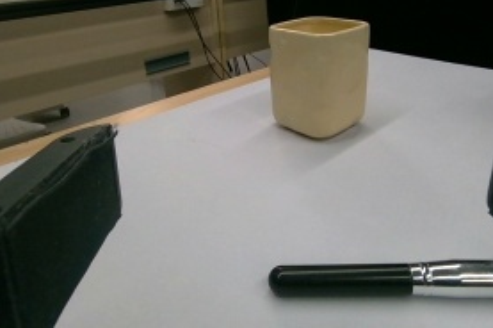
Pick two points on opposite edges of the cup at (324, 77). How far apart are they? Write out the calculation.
Real size ≈ 9.7 cm
Edges: (271, 77), (365, 77)
Size in the image = 365 − 271 = 94 px
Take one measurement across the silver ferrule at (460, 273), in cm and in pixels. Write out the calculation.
Real size ≈ 1.9 cm
Edges: (460, 261), (460, 296)
Size in the image = 296 − 261 = 35 px
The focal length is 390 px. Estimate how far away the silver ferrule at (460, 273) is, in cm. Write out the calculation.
Distance = focal length × real size / size in the image = 390 × 1.9 / 35 = 21.2 cm
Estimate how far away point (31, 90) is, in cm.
134.5
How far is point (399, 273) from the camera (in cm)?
21.6
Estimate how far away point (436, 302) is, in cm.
21.4
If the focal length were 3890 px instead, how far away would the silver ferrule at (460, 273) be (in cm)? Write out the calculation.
Distance = focal length × real size / size in the image = 3890 × 1.9 / 35 = 211.2 cm
